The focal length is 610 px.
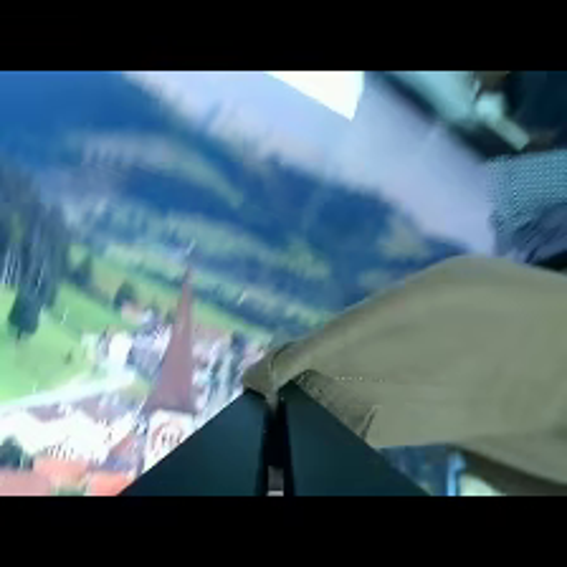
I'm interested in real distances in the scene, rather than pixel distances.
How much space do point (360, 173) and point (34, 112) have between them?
20.33 inches

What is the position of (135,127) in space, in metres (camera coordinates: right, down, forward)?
(-0.151, -0.196, 0.711)

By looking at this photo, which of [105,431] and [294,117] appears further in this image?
[294,117]

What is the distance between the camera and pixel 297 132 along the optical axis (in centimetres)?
89.0

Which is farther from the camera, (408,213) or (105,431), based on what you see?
(408,213)

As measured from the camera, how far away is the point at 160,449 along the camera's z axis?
65.4cm

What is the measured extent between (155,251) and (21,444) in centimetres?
25.7

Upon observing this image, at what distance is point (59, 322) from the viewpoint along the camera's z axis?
0.627m

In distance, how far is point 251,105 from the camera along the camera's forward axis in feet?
2.748

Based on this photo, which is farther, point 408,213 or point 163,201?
point 408,213

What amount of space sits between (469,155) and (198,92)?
671 mm

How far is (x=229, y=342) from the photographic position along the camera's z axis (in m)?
0.745

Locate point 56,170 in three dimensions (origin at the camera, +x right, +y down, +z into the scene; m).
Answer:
(-0.220, -0.132, 0.643)

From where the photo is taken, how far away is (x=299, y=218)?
2.813 ft

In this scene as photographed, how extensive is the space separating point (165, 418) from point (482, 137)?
2.985 feet

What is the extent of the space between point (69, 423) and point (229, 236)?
0.304 metres

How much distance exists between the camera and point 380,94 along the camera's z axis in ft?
3.446

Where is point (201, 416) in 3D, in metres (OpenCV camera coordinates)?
(-0.072, 0.138, 0.693)

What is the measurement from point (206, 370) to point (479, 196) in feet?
2.491

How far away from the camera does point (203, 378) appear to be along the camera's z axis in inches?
27.90

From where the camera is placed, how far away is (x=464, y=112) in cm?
118.2
